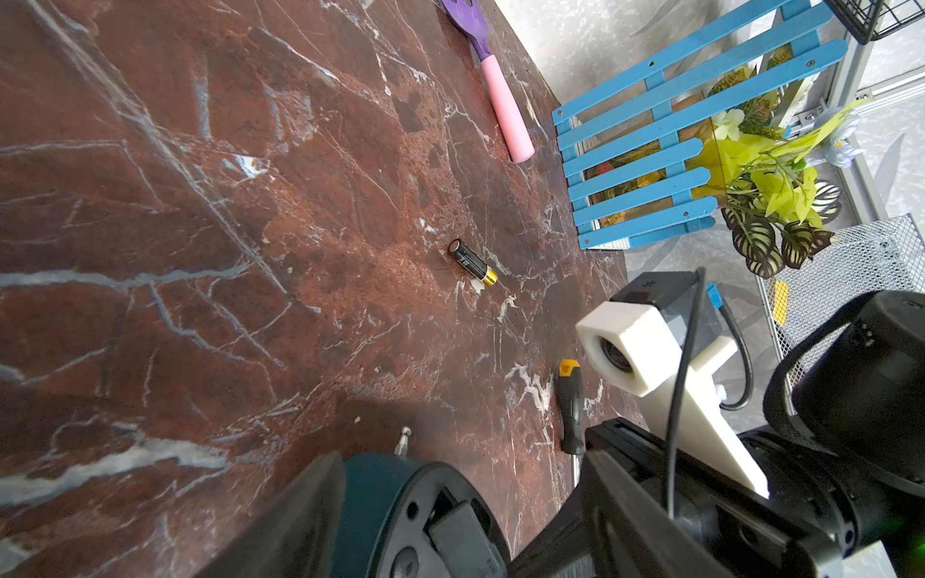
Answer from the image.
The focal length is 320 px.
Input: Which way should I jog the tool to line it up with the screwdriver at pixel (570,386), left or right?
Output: Easy: right.
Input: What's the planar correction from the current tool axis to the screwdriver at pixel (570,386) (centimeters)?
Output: Go 11.3 cm to the right and 14.8 cm down.
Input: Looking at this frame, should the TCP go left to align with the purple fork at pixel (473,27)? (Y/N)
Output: N.
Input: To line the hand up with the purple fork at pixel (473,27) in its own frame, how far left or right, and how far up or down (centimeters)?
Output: The sideways and vertical offset from the gripper's axis to the purple fork at pixel (473,27) is 1.4 cm to the right and 16.0 cm up.
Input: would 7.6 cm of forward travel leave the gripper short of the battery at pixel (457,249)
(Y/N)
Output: Y.
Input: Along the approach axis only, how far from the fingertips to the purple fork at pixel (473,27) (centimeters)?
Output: 34.2 cm along the approach axis.
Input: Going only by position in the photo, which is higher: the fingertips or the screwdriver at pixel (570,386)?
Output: In the photo, the screwdriver at pixel (570,386) appears higher than the fingertips.
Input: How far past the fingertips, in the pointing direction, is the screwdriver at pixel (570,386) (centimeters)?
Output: Looks like 19.2 cm.
